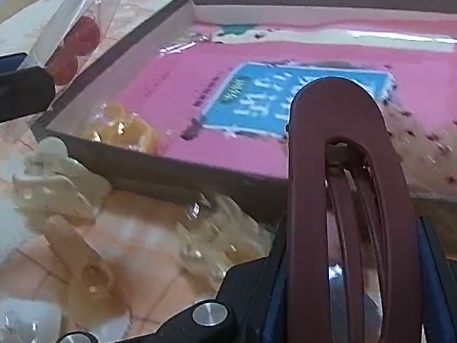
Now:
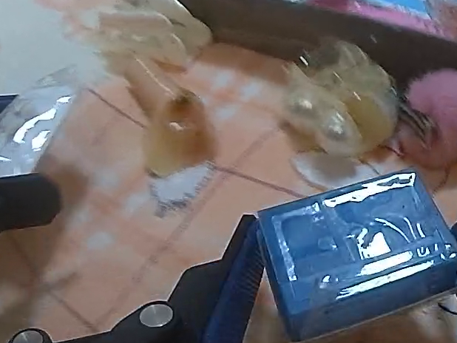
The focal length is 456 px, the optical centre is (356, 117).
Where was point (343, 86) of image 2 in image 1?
[222, 238]
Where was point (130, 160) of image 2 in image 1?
[62, 314]
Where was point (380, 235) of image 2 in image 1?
out of view
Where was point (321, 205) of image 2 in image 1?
out of view
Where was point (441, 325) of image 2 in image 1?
out of view
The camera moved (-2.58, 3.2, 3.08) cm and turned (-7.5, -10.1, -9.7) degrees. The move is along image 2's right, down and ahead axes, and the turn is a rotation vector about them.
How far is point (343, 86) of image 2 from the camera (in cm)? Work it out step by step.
In image 1: (222, 238)
Lens distortion: too large to triangulate
Depth by eye ≈ 17.6 cm
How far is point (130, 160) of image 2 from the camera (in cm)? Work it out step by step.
In image 1: (62, 314)
Lens distortion: too large to triangulate
Depth by eye ≈ 17.6 cm
